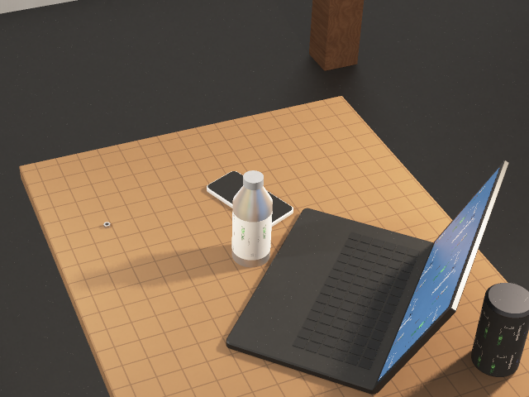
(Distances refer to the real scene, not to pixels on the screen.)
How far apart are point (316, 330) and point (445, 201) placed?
6.106ft

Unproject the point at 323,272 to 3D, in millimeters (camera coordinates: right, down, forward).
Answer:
(89, 111, 1524)

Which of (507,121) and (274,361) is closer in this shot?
(274,361)

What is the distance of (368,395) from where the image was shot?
53.41 inches

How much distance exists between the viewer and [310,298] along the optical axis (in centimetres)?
147.9

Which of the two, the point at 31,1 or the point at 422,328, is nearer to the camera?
the point at 422,328

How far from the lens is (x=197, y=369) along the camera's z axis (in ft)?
4.538

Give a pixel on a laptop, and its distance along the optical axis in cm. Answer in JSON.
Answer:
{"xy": [359, 294], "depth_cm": 149.1}

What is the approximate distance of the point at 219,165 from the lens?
1.745 meters

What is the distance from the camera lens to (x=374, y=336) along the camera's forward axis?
1.424 metres

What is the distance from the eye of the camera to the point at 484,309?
134.1 cm

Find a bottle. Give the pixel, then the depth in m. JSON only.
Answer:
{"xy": [251, 222], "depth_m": 1.489}

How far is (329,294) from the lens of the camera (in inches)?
58.50

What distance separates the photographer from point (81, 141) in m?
3.403

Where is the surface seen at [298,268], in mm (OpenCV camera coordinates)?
(52, 105, 1530)

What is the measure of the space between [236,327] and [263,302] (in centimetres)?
6.4

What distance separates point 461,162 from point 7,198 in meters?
1.474

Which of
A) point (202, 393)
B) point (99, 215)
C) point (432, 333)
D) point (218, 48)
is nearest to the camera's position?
point (432, 333)

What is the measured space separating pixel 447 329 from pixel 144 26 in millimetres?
2804
